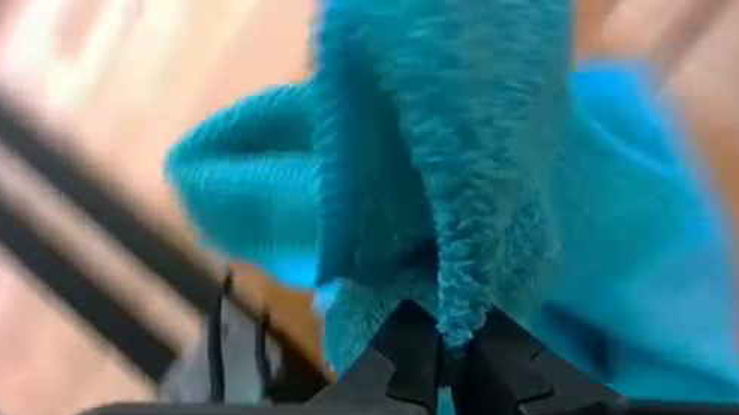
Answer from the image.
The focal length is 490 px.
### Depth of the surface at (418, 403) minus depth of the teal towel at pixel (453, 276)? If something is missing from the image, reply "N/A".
-2.9 cm

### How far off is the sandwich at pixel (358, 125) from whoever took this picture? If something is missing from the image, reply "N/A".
N/A

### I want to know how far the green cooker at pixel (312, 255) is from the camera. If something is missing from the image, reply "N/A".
N/A

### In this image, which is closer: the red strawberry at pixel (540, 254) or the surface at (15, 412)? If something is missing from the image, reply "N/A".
N/A

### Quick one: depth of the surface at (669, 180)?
18.7 cm

